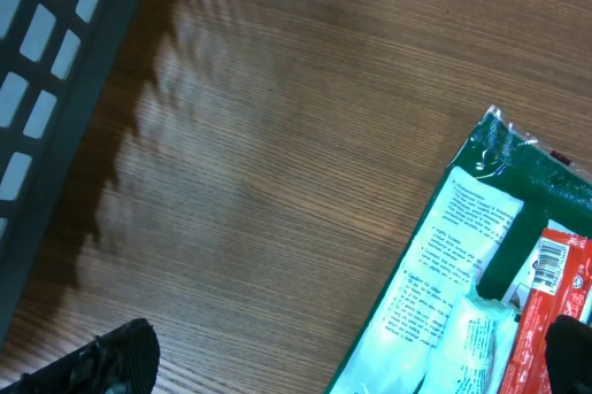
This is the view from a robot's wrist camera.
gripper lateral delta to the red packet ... 12.9 centimetres right
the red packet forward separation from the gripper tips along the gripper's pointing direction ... 11.4 centimetres
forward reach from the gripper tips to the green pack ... 16.0 centimetres
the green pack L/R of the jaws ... Right
